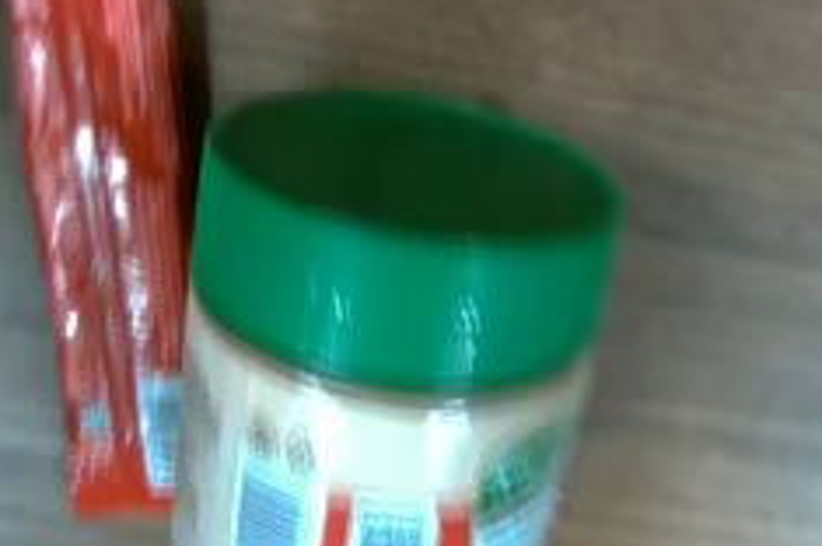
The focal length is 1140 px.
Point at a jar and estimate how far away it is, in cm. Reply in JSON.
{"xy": [404, 250], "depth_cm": 15.1}
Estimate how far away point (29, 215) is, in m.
0.223
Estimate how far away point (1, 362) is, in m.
0.238
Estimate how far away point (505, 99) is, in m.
0.208
